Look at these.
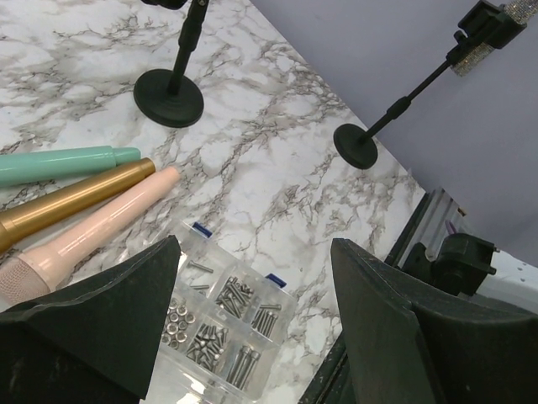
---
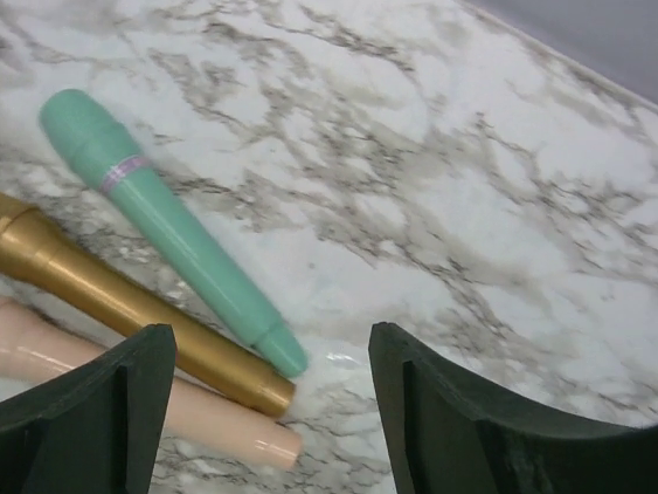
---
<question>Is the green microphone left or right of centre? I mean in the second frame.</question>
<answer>left</answer>
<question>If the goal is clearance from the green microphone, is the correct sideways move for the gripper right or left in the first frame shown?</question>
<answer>right</answer>
